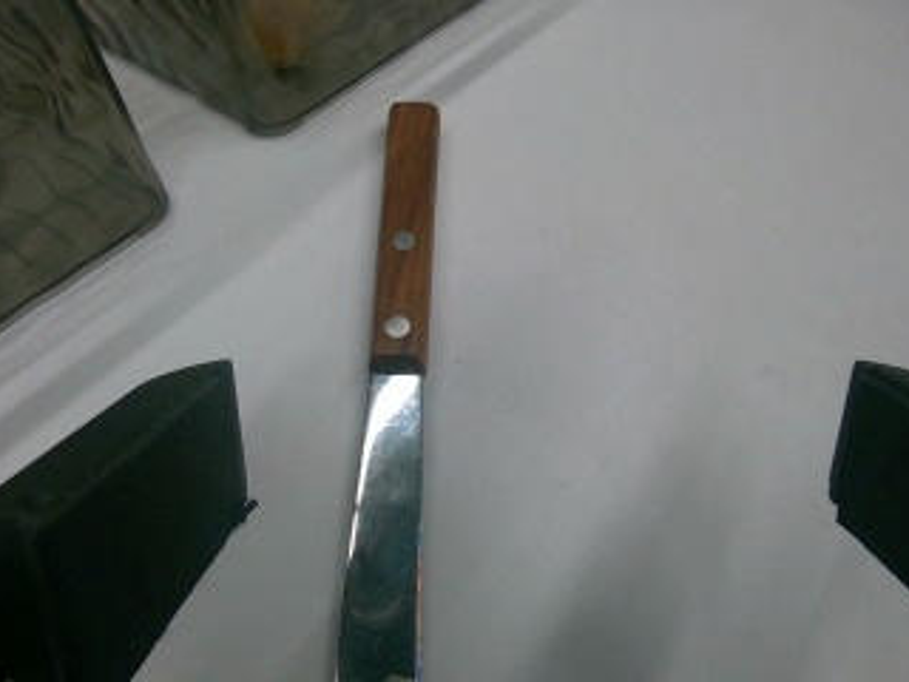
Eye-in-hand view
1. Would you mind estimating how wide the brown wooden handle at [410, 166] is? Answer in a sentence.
For the brown wooden handle at [410, 166], the width is 1.3 cm.
